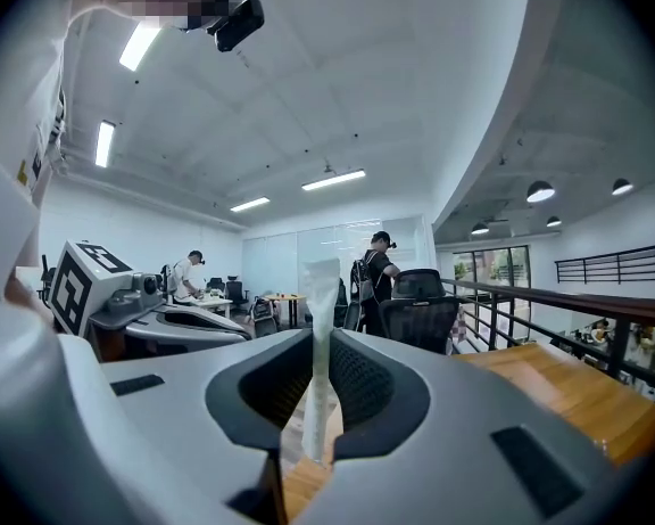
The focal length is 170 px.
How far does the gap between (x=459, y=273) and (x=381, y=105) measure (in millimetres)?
6208

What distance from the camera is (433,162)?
2359 millimetres

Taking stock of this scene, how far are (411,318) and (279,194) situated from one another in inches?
186.46

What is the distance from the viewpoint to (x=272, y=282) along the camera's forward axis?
477.2cm

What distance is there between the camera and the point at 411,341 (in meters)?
1.09

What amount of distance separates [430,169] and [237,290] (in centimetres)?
598.3

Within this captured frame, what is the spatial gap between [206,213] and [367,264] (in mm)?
4560

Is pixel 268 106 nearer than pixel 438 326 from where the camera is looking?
No

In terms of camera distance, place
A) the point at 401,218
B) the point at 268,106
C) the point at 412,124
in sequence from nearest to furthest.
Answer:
the point at 268,106, the point at 412,124, the point at 401,218

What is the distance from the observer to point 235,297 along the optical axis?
196.24 inches

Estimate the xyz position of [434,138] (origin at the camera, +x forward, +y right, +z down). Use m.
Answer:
(1.941, 1.618, -1.824)

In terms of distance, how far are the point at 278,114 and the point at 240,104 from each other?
624mm

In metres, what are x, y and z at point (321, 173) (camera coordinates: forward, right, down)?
(3.795, -0.149, -2.124)

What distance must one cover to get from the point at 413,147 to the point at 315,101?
206.1cm

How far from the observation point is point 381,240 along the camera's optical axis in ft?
6.07

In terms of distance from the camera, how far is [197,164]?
3.04 m

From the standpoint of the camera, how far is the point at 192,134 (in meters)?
2.21

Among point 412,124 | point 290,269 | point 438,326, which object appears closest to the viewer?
point 438,326

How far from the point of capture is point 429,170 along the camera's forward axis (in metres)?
2.77

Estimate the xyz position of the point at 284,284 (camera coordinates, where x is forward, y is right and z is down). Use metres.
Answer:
(4.606, -1.163, 0.597)

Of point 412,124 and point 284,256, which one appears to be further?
point 284,256

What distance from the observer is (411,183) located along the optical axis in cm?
335.3

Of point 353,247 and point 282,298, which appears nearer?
point 282,298
